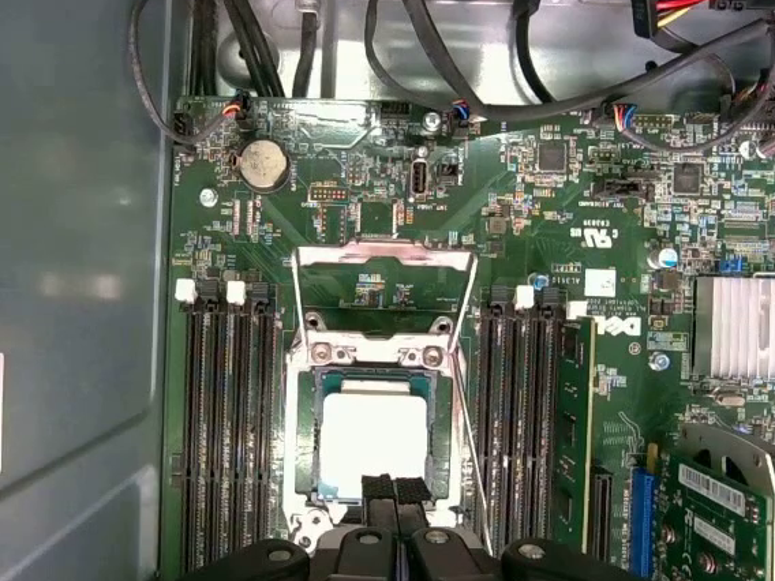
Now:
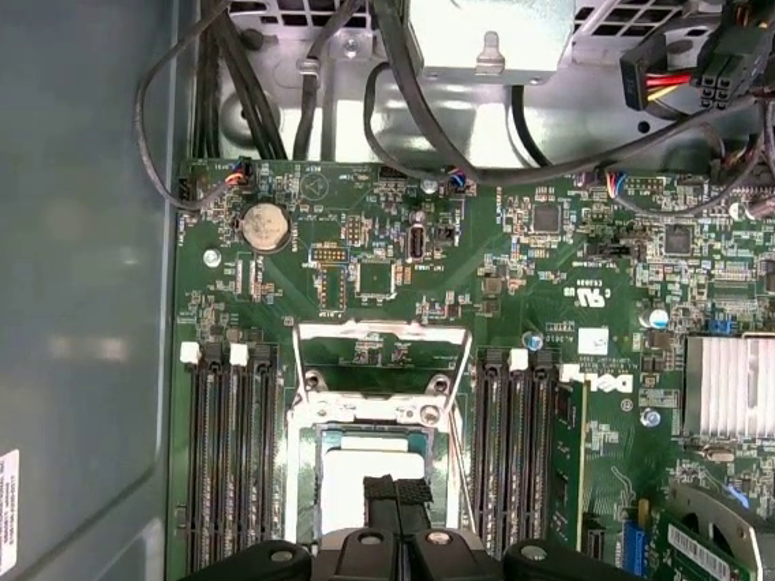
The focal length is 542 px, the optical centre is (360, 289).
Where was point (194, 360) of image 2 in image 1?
[189, 299]
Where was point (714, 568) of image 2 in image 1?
[728, 499]
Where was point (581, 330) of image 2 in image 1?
[588, 272]
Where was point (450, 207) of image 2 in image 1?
[454, 145]
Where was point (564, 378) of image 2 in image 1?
[571, 316]
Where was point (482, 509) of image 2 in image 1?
[486, 455]
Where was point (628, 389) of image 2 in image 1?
[636, 332]
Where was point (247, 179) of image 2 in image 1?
[245, 113]
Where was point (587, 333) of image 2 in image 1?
[594, 275]
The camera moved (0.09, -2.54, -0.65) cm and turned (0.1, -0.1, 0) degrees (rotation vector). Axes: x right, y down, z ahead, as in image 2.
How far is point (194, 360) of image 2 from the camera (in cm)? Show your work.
Match in image 1: (189, 299)
Lens distortion: small
Corrected for the turn = (189, 299) rotated by (-0.1, 0.1, 0) degrees = (190, 300)
Parallax in y = 300 − 360 = -60 px
Pixels from centre = 300 − 289 = 11 px
Depth = (focal length × move down − pixels from centre × move ahead) / parallax = (542 × (-2.54) − 11 × (-0.65)) / (-60) = (-1376.68 − (-7.15)) / (-60) = -1369.53 / (-60) = 22.8 cm
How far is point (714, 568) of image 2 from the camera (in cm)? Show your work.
Match in image 1: (728, 499)
Lens distortion: small
Corrected for the turn = (728, 499) rotated by (-0.1, 0.1, 0) degrees = (730, 500)
Parallax in y = 500 − 568 = -68 px
Pixels from centre = 500 − 289 = 211 px
Depth = (focal length × move down − pixels from centre × move ahead) / parallax = (542 × (-2.54) − 211 × (-0.65)) / (-68) = (-1376.68 − (-137.15)) / (-68) = -1239.53 / (-68) = 18.2 cm
